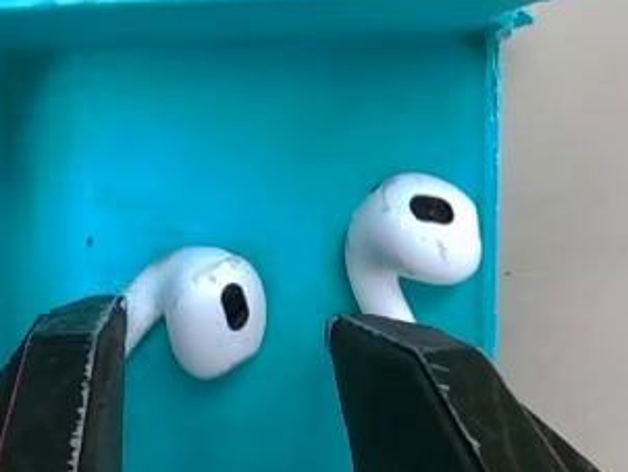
Operator: need distance the spot at pixel <410, 117> to the teal tray at pixel <204, 53>
[m]
Robot: 0.030 m
Operator: Depth to the spot at pixel <543, 315>, please. [m]
Robot: 0.125 m
Operator: What depth does the camera see the spot at pixel <410, 117> at in m?
Robot: 0.120 m
Operator: depth of the teal tray at pixel <204, 53>
[m]
Robot: 0.116 m
Operator: What's the camera-distance offset of the spot at pixel <433, 292> beyond the spot at pixel <481, 418> in m?
Robot: 0.049 m
Operator: Depth of the spot at pixel <510, 13> from the viewer in m?
Robot: 0.108 m
Operator: What is the depth value of the spot at pixel <585, 317> in m?
Robot: 0.126 m
Operator: What distance separates the spot at pixel <236, 94> from the camera in m?
Robot: 0.117 m
